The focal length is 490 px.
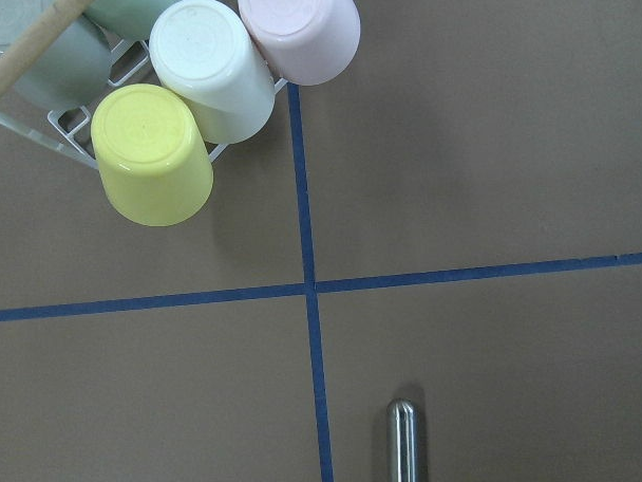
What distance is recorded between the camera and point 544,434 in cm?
41.2

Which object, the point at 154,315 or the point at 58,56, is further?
the point at 154,315

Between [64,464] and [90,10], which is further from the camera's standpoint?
[64,464]

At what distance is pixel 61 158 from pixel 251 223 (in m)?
0.179

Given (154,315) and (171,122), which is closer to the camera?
(171,122)

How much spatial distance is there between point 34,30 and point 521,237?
0.382m

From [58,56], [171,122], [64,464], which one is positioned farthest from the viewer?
[64,464]

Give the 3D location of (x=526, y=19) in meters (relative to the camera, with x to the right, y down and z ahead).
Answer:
(0.183, -0.198, 0.438)

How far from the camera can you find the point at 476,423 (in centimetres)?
41.3

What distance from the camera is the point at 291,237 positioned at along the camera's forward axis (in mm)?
426

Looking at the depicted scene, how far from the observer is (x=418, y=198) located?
16.83 inches

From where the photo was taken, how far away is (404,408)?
400 mm

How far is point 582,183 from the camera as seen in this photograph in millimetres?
427

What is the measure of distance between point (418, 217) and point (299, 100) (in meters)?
0.147

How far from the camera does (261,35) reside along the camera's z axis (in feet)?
0.958

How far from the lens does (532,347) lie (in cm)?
41.7

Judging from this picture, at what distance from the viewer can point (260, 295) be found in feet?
1.388

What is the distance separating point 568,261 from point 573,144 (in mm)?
103

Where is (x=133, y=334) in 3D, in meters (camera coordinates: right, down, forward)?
(-0.161, 0.080, 0.421)

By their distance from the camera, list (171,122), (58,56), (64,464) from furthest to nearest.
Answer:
(64,464) > (58,56) > (171,122)

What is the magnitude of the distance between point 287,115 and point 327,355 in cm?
21.2

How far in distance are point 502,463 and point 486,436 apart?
2.6 centimetres

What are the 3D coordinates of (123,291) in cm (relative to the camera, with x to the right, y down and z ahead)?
(-17.1, 4.3, 42.4)
